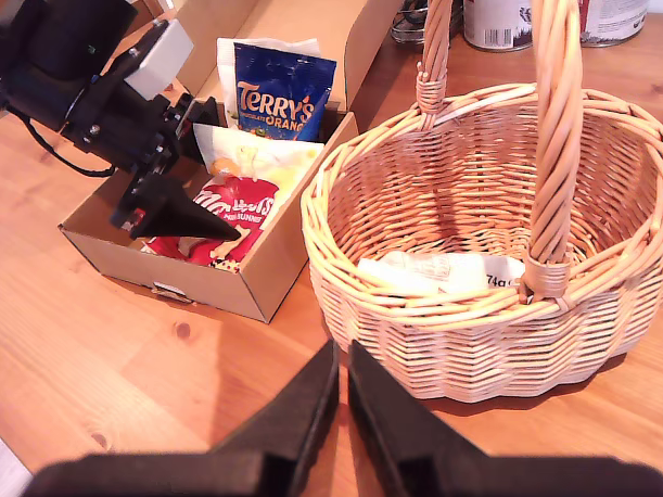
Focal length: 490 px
Can you tell how much farther the camera is from the spot at 428,200 than from the basket @ 415,348?
[A] 4.7 centimetres [B] 7.8 centimetres [C] 12.9 centimetres
Answer: [C] 12.9 centimetres
Which one's further back, the spot at 99,39 or the spot at 417,462?
[A] the spot at 99,39 [B] the spot at 417,462
Answer: [A] the spot at 99,39
Please tell me whether the spot at 551,377 or the spot at 655,249 is farther from the camera.
[A] the spot at 655,249 [B] the spot at 551,377
Answer: [B] the spot at 551,377
Using depth, how far is the spot at 417,462 from the basket @ 415,348?
[A] 13.5 centimetres [B] 20.1 centimetres [C] 29.9 centimetres
Answer: [B] 20.1 centimetres
Depth of the spot at 625,236 from the viewer?
[A] 31.8 centimetres [B] 66.5 centimetres
Answer: [A] 31.8 centimetres
What's the camera's distance to the spot at 536,365?
[A] 57.1 centimetres [B] 38.8 centimetres [C] 26.4 centimetres [D] 83.9 centimetres
Answer: [C] 26.4 centimetres
